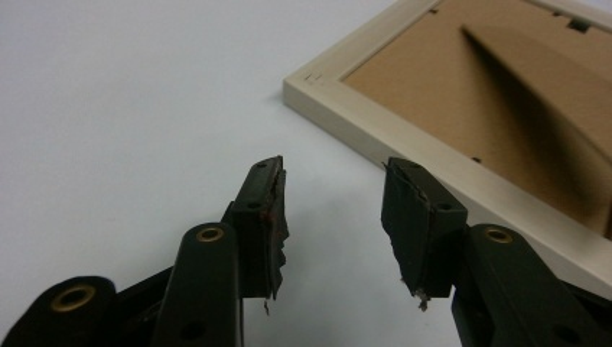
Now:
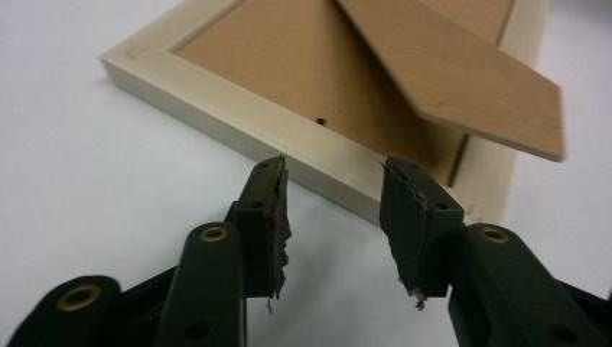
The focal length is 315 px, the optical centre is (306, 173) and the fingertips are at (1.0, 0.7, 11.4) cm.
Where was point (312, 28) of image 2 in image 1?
[458, 71]
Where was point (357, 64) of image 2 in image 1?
[502, 110]
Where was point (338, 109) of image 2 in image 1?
[490, 150]
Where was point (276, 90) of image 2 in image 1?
[433, 126]
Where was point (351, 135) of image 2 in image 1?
[505, 176]
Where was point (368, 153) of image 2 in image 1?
[527, 197]
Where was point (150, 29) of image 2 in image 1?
[321, 59]
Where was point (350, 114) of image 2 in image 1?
[501, 157]
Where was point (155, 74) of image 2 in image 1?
[330, 99]
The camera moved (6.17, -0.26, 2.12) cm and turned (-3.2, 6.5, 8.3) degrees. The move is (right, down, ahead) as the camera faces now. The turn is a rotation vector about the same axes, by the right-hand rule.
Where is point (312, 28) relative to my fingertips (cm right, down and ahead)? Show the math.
Same point in image 1: (458, 71)
Lens distortion: small
Corrected for the turn = (458, 71) rotated by (3.2, -6.5, -8.3) degrees = (402, 38)
Disparity in x = 402 - 312 = 90 px
Pixels from centre = 402 - 306 = 96 px
Depth = (focal length × move right - pixels from centre × move ahead) / disparity = (315 × 6.17 - 96 × 2.12) / 90 = (1943.55 - 203.52) / 90 = 1740.03 / 90 = 19.3 cm
Right of the camera = (x - centre x) × depth / focal length = (312 - 306) × 19.3 / 315 = 0.4 cm
Down from the camera = (y - centre y) × depth / focal length = (28 - 173) × 19.3 / 315 = -8.9 cm
Offset = (right, down, depth) - fingertips = (0.4, -8.9, 19.3) - (1.0, 0.7, 11.4) = (-0.6, -9.6, 7.9) cm
Between the fingers? no
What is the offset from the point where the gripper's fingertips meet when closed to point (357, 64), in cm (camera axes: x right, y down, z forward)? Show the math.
Same point in image 1: (502, 110)
Lens distortion: small
Corrected for the turn = (502, 110) rotated by (3.2, -6.5, -8.3) degrees = (446, 72)
Disparity in x = 446 - 357 = 89 px
Pixels from centre = 446 - 306 = 140 px
Depth = (focal length × move right - pixels from centre × move ahead) / disparity = (315 × 6.17 - 140 × 2.12) / 89 = (1943.55 - 296.8) / 89 = 1646.75 / 89 = 18.5 cm
Right of the camera = (x - centre x) × depth / focal length = (357 - 306) × 18.5 / 315 = 3.0 cm
Down from the camera = (y - centre y) × depth / focal length = (64 - 173) × 18.5 / 315 = -6.4 cm
Offset = (right, down, depth) - fingertips = (3.0, -6.4, 18.5) - (1.0, 0.7, 11.4) = (2.0, -7.1, 7.1) cm
Between the fingers? no
